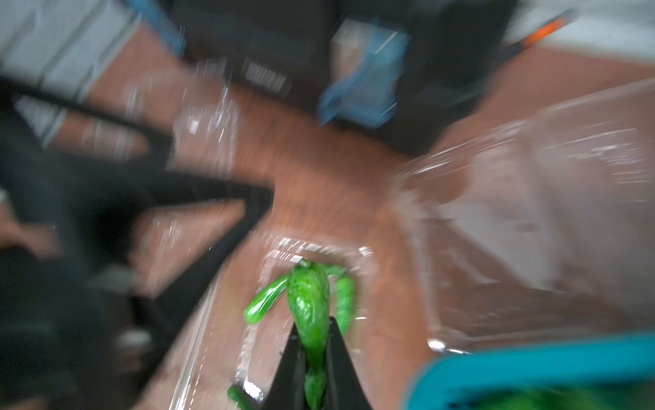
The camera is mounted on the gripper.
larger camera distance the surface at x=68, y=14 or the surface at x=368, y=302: the surface at x=68, y=14
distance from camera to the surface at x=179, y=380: 225 mm
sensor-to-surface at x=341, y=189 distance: 259 mm
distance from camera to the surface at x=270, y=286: 229 mm
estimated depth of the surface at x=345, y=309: 215 mm
